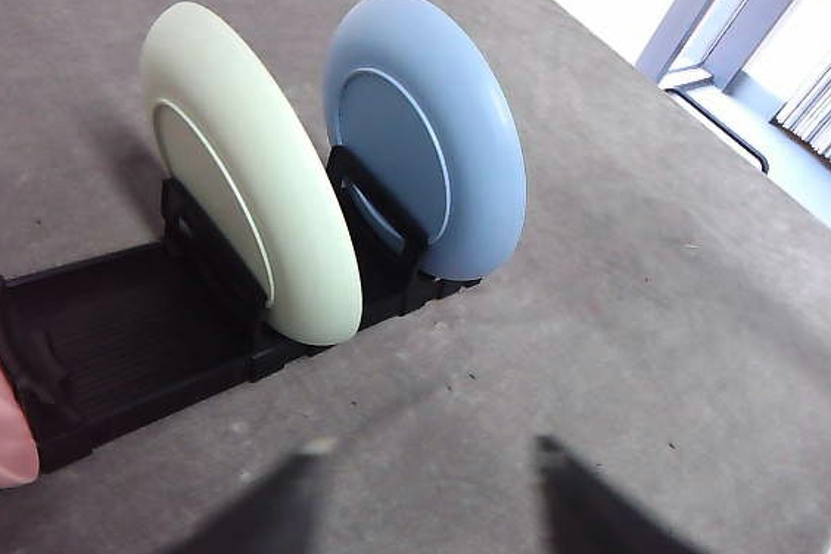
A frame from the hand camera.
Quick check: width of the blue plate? ~6.9 inches
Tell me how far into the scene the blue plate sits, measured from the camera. ~15.0 inches
